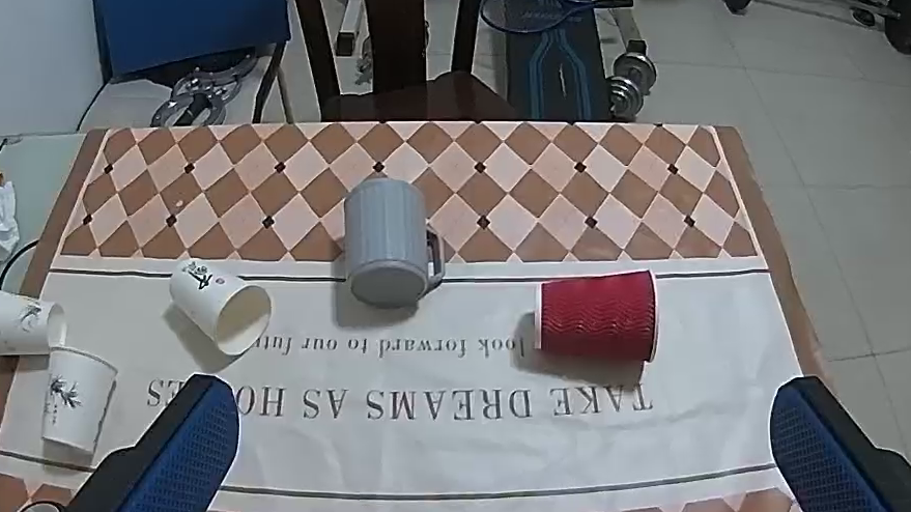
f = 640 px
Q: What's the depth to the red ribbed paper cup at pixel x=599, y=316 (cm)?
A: 56.1 cm
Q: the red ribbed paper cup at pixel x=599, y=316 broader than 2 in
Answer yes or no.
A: yes
